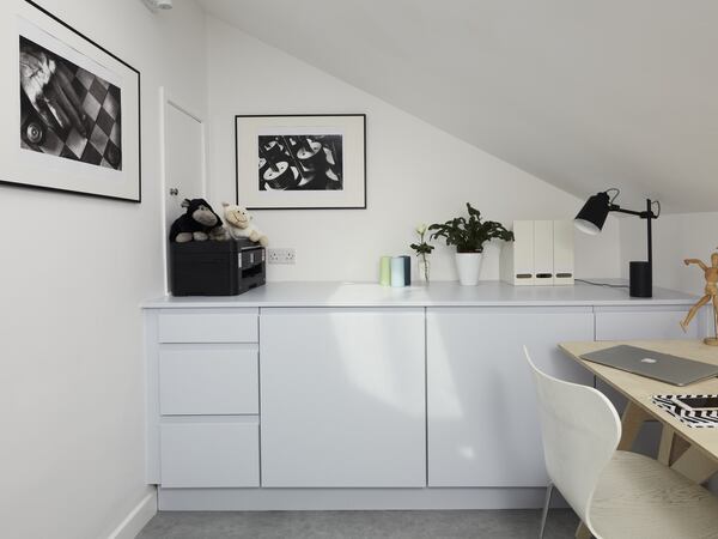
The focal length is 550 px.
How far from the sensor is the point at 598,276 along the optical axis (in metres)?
3.00

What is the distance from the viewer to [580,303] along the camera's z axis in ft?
7.17

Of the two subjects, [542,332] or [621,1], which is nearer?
[621,1]

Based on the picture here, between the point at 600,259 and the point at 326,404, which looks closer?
the point at 326,404

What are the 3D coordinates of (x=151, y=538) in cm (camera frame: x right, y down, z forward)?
(-80, 104, 216)

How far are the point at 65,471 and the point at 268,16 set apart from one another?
2077 millimetres

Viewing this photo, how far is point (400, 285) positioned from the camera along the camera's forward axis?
2763 mm

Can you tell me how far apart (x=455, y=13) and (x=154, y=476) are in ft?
6.86

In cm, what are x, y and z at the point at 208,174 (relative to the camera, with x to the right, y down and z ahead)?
(-82, -52, 304)

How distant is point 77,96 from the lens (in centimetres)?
178

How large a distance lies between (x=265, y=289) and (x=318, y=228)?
0.52 meters

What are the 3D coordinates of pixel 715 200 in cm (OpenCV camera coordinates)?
(137, -27, 206)

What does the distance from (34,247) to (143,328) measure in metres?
0.72

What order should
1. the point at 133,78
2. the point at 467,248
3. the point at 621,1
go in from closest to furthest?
the point at 621,1 < the point at 133,78 < the point at 467,248

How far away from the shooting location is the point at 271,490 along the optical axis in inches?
92.1

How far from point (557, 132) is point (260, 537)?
1998mm

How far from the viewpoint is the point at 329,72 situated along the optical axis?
2973 mm

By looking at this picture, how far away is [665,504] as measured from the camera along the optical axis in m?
1.36

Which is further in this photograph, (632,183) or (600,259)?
(600,259)

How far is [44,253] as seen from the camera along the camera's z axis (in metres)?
1.65

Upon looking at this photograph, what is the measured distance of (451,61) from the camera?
2094 millimetres

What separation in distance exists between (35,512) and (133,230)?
3.37 feet

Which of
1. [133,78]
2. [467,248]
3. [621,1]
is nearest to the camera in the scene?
[621,1]
